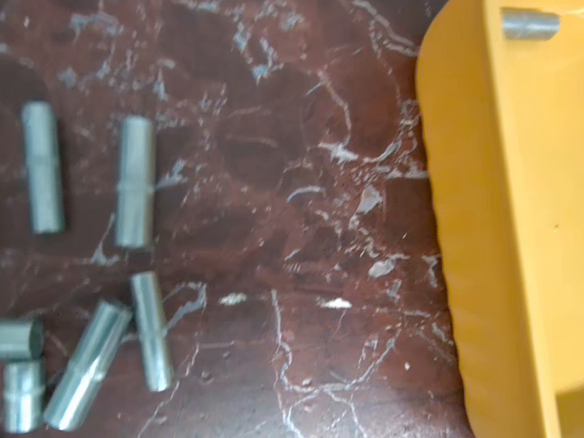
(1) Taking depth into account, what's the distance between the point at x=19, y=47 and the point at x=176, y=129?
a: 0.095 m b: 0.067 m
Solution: b
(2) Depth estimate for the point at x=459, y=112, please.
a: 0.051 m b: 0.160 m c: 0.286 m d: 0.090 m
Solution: b
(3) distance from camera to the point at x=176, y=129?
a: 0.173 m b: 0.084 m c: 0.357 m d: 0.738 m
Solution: a
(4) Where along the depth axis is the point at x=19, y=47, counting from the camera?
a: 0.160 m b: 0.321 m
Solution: a
